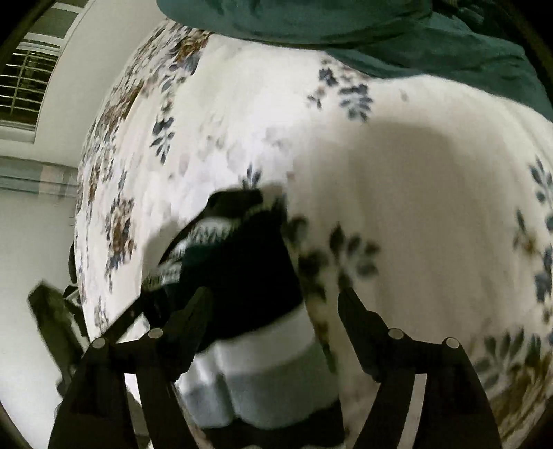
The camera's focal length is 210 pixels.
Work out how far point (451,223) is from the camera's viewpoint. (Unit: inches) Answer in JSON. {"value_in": 5.0}
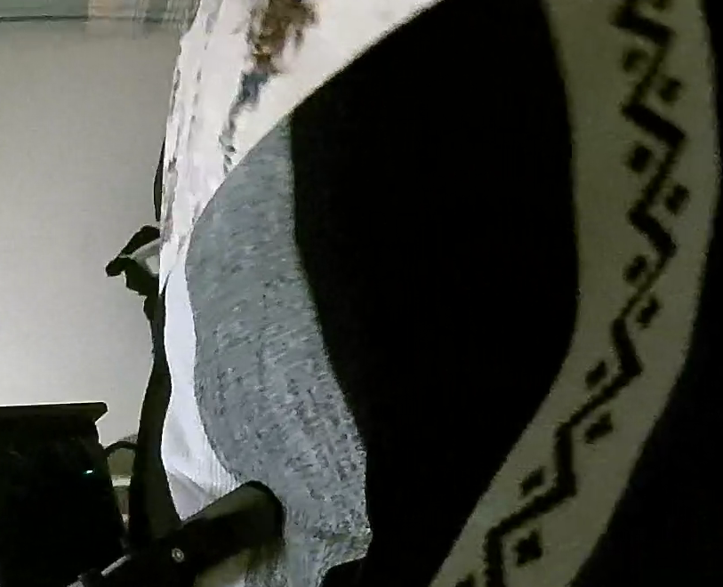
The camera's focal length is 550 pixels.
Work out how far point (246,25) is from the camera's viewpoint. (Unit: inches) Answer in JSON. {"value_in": 16.7}
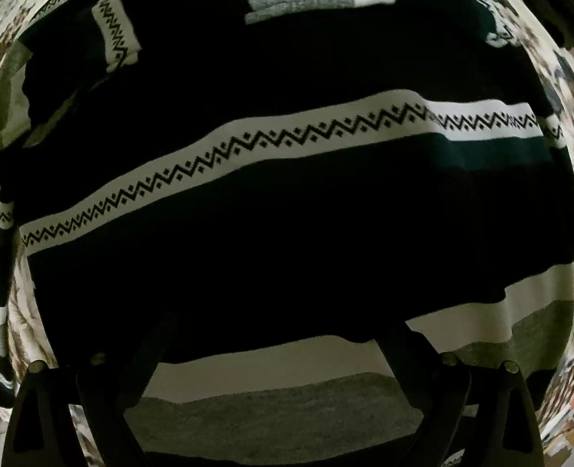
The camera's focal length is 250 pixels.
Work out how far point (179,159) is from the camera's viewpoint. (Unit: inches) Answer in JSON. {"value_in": 9.1}
